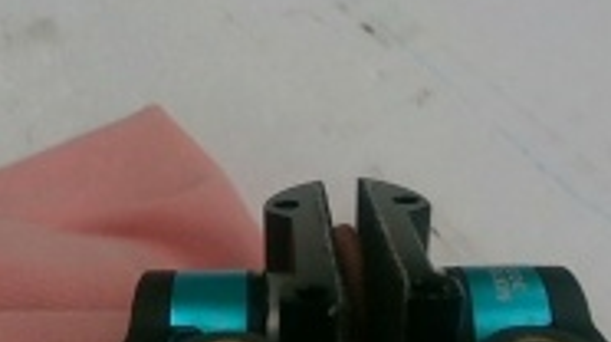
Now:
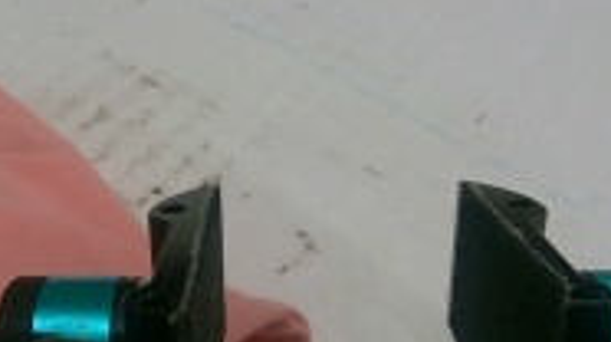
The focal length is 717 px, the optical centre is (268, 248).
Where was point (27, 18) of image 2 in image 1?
[283, 93]
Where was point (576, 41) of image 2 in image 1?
out of view
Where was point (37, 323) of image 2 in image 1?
on the gripper
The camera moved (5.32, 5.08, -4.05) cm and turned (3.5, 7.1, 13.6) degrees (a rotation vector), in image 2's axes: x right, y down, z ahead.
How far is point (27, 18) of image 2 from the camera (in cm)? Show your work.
Match in image 1: (283, 93)
Lens distortion: small
Without the rotation = (283, 93) rotated by (-3.5, -7.1, -13.6) degrees = (163, 148)
Shift in x = 163 - 27 = 136 px
Pixels from centre = 163 - 268 = -105 px
Depth = (focal length · move right - pixels from centre · move ahead) / shift = (717 · 5.32 - (-105) · (-4.05)) / 136 = (3814.44 - 425.25) / 136 = 3389.19 / 136 = 24.9 cm
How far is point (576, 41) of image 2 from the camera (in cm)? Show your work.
Match in image 1: out of view, so can't triangulate
Depth ≈ 23.3 cm
